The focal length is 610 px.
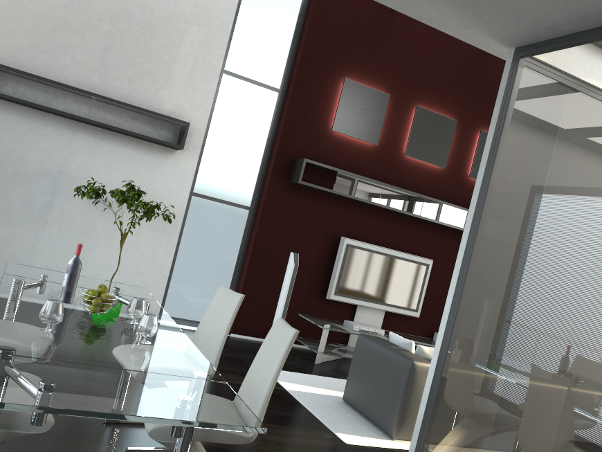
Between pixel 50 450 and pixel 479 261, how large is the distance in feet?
8.06

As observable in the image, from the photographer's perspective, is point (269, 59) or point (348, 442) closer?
point (348, 442)

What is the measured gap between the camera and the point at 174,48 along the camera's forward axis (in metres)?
6.88

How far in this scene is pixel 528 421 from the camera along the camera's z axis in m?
2.70

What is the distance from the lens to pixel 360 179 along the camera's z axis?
7.59 meters

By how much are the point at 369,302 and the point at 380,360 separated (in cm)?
277

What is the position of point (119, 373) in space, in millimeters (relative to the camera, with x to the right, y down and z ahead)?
(-682, 554, 2321)

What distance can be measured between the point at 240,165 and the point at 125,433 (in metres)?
4.32

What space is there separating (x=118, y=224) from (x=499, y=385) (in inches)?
196

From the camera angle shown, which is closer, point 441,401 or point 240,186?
point 441,401

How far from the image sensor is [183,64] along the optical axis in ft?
22.7

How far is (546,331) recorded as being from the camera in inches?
107

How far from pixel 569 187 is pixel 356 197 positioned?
4808 mm

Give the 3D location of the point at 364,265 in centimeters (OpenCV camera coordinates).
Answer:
(81, 50, 782)

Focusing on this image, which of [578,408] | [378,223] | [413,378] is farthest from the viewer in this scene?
[378,223]

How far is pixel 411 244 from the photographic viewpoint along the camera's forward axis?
27.2 feet

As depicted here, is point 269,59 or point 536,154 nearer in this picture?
point 536,154

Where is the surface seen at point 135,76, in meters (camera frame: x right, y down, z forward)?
(-1.80, -1.63, 6.75)

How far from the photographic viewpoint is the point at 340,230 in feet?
25.8

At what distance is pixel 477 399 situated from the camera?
3.01 meters

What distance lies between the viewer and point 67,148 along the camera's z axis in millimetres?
6549

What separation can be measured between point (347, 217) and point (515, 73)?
4657 millimetres

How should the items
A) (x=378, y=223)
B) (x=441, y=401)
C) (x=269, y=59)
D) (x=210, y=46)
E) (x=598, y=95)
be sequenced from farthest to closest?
(x=378, y=223) → (x=269, y=59) → (x=210, y=46) → (x=441, y=401) → (x=598, y=95)
